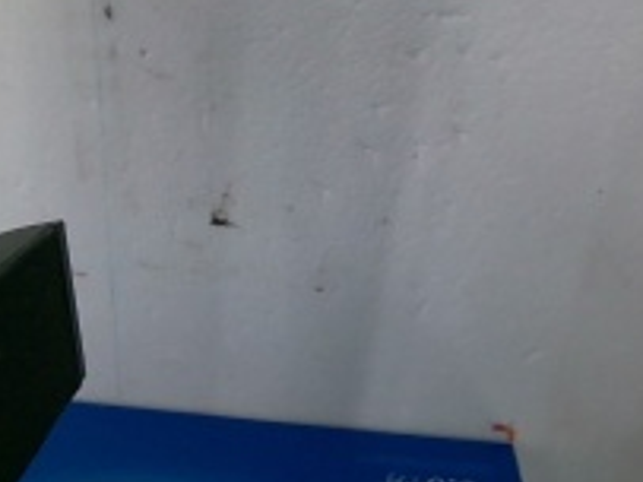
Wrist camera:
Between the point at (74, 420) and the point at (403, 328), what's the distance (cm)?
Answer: Around 12.9 centimeters.
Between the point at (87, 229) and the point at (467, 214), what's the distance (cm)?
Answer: Around 13.3 centimeters.
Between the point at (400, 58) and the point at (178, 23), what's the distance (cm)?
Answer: Around 7.0 centimeters.
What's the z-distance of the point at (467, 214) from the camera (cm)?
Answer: Around 23.2 centimeters.
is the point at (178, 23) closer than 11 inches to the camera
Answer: Yes.
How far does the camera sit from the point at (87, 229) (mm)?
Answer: Around 246 millimeters.
